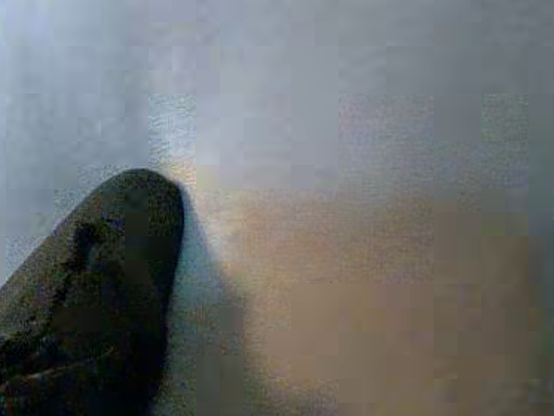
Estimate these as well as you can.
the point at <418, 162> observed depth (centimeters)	9
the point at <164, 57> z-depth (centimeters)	10
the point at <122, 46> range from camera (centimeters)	10
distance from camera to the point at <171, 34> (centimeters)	10
